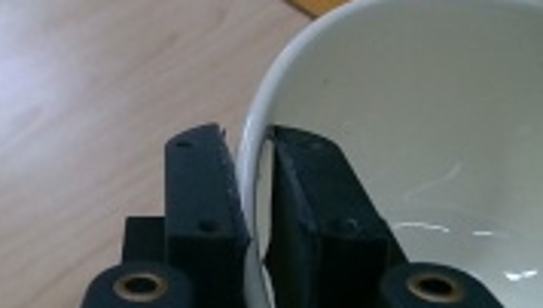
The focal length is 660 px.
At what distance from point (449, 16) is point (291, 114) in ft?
0.181

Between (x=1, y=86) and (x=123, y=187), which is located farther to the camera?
(x=1, y=86)

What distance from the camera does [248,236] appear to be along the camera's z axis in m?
0.080

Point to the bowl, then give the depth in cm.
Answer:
(532, 193), 18.1 cm

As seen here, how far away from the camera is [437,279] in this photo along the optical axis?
0.243 ft

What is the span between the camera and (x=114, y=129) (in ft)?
1.004

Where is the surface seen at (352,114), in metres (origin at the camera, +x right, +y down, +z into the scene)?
(0.019, -0.010, 0.164)

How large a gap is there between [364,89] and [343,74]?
0.011m

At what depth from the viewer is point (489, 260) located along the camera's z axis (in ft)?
0.604

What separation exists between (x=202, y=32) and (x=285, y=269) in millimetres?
282

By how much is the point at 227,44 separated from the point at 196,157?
10.23 inches

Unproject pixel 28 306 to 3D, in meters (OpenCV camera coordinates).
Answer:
(-0.092, 0.058, 0.241)

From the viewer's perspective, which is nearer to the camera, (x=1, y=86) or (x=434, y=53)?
(x=434, y=53)

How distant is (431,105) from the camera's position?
0.174 m

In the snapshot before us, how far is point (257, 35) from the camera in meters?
0.352

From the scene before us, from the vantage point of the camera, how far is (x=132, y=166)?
289mm

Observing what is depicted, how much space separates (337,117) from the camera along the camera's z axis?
16.0 cm

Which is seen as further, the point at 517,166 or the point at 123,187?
the point at 123,187
